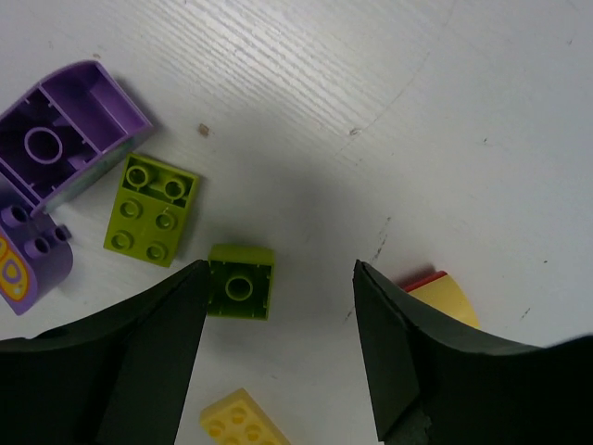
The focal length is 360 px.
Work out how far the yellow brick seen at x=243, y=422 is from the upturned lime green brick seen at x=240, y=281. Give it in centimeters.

9.6 centimeters

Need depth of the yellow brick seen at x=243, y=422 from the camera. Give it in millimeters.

216 millimeters

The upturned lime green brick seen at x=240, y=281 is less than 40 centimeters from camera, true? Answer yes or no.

yes

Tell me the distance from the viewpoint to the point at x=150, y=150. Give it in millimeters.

175 millimeters

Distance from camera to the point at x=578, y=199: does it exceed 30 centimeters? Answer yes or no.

no

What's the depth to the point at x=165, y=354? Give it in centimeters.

9.9 centimeters

